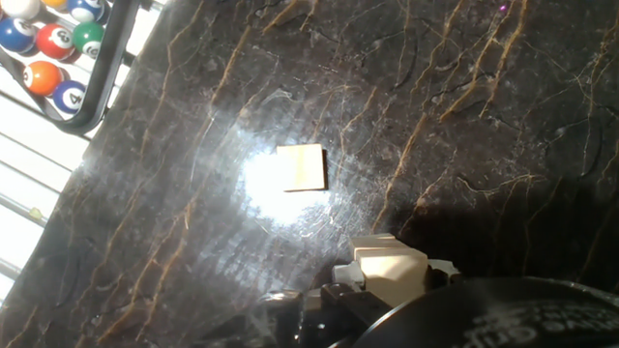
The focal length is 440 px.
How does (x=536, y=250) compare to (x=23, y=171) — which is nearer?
(x=536, y=250)

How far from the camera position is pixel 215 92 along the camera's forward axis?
329 millimetres

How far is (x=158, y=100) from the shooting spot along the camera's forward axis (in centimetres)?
33.0

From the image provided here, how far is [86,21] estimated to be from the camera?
12.84 inches

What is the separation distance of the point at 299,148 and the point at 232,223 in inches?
3.11

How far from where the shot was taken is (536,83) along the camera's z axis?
12.63 inches

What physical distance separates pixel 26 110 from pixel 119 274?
0.15 meters

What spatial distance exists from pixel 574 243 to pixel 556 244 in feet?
0.04

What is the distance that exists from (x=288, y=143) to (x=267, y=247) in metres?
0.08

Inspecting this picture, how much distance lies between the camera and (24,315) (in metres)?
0.32

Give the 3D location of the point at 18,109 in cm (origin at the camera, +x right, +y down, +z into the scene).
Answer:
(-22.9, -5.2, 33.9)

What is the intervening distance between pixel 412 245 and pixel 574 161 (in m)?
0.13

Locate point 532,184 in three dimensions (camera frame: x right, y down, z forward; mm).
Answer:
(155, 5, 316)

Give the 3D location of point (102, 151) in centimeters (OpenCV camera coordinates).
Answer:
(-16.0, -1.9, 32.9)

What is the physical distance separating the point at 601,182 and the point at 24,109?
17.05 inches

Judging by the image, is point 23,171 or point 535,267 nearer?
point 535,267

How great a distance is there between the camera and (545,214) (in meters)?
0.31

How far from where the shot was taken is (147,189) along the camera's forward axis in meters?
0.33

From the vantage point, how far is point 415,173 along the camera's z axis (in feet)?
1.05

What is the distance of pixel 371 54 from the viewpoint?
0.33m
